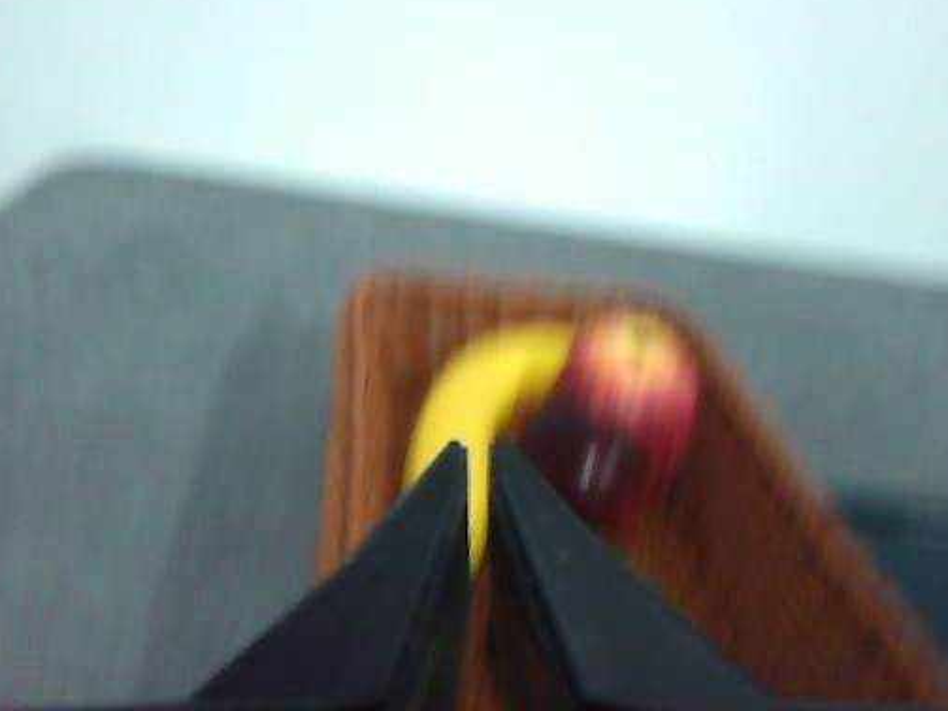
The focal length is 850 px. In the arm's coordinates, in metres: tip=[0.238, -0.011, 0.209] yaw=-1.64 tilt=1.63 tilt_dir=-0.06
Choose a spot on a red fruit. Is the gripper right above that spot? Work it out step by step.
Red fruit: at (624, 400)
Where the gripper would land: below the picture
Gap right in the picture: about 0.080 m
Gap up in the picture: about 0.234 m
Picture right, in the arm's axes = (cos(yaw), sin(yaw)) = (cos(-1.64), sin(-1.64)) = (-0.069, -0.998)
Picture up, in the arm's axes = (-sin(yaw), cos(yaw)) = (0.998, -0.069)
Move = gap right * picture right + gap up * picture up = 0.080 * (-0.069, -0.998) + 0.234 * (0.998, -0.069) = (0.228, -0.096) m
New position = tip + move = (0.238, -0.011) + (0.228, -0.096) = (0.466, -0.107) m
Length of the move = sqrt(0.228^2 + (-0.096)^2) = 0.247 m
Lined up (within 0.02 m)? 0.247 >= 0.02, so no
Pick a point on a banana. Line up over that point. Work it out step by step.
Banana: at (477, 381)
Where the gripper would land: below the picture
Gap right in the picture: about 0.017 m
Gap up in the picture: about 0.267 m
Picture right, in the arm's axes = (cos(yaw), sin(yaw)) = (cos(-1.64), sin(-1.64)) = (-0.069, -0.998)
Picture up, in the arm's axes = (-sin(yaw), cos(yaw)) = (0.998, -0.069)
Move = gap right * picture right + gap up * picture up = 0.017 * (-0.069, -0.998) + 0.267 * (0.998, -0.069) = (0.265, -0.035) m
New position = tip + move = (0.238, -0.011) + (0.265, -0.035) = (0.503, -0.046) m
Length of the move = sqrt(0.265^2 + (-0.035)^2) = 0.267 m
Lined up before moving (within 0.02 m)? 0.267 >= 0.02, so no
